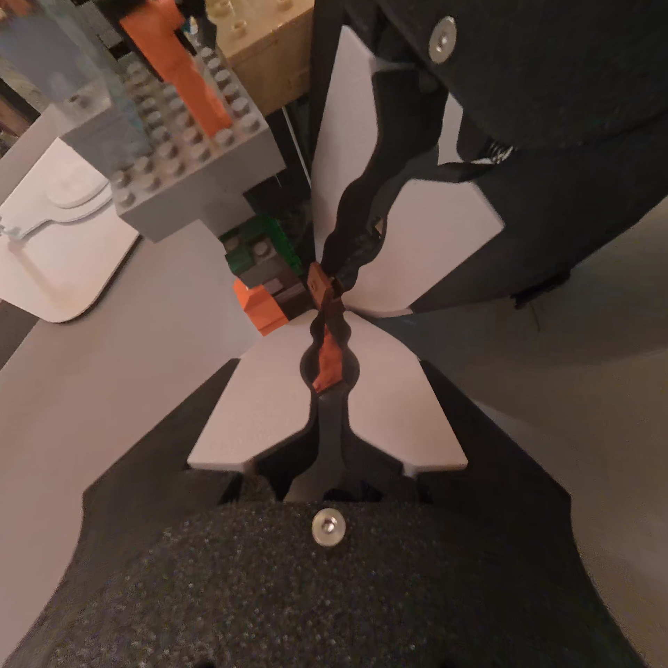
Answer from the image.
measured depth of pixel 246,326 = 17cm
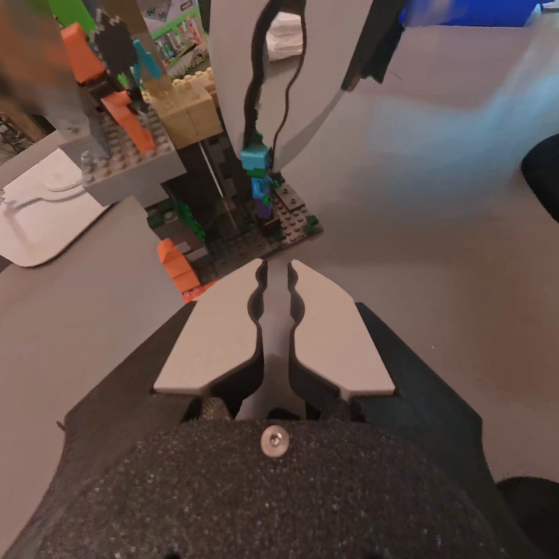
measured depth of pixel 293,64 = 37cm
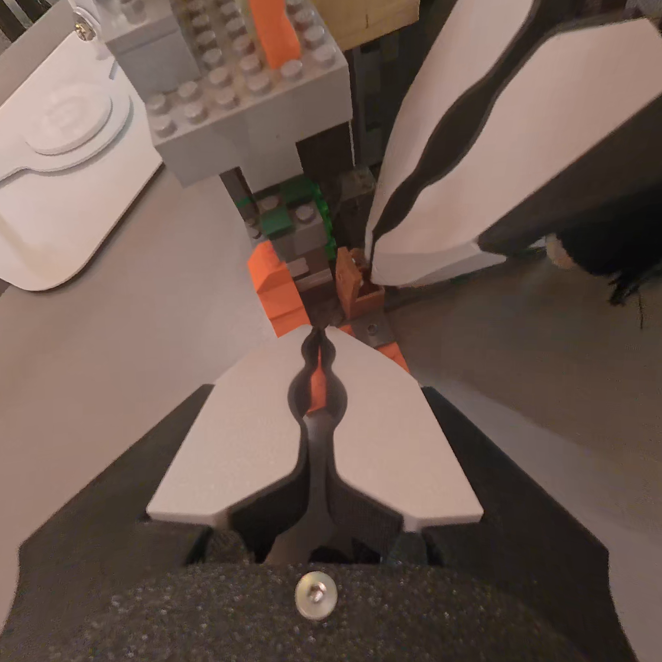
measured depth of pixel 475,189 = 9cm
